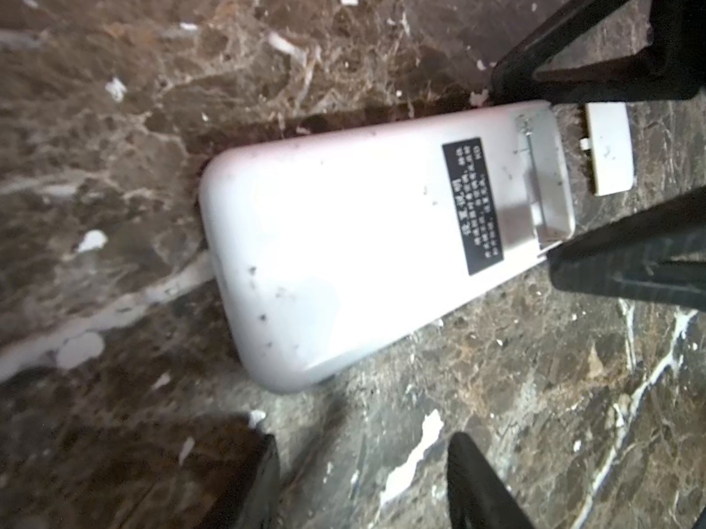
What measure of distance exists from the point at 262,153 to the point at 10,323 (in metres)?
0.06

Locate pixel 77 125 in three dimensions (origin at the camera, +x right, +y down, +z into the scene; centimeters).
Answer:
(-5.7, -2.7, 7.9)

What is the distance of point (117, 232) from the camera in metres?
0.08

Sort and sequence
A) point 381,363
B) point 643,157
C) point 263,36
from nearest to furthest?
point 263,36 → point 381,363 → point 643,157

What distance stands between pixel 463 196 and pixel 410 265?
2.8 cm

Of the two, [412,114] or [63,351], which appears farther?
[412,114]

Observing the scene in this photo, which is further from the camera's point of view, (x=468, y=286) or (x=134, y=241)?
(x=468, y=286)

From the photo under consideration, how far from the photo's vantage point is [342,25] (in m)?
0.11

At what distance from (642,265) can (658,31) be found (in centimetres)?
8.8

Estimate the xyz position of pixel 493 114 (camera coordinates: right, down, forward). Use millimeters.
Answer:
(46, -46, 121)

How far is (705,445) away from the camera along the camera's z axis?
0.839 ft

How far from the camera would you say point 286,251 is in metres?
0.09

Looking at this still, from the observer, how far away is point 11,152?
0.07m

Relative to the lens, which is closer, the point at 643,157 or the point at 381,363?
the point at 381,363

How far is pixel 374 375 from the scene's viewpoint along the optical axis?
119mm

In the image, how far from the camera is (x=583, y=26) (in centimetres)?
11.8

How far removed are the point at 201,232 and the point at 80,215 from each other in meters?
0.02

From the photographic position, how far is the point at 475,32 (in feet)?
0.47

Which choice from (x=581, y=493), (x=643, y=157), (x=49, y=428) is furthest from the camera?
(x=643, y=157)

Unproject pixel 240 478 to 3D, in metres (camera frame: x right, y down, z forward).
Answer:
(-0.022, 0.040, 0.081)

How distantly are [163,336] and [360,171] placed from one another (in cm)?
5.8

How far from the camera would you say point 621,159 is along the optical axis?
0.625ft

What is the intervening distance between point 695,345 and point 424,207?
0.26 meters
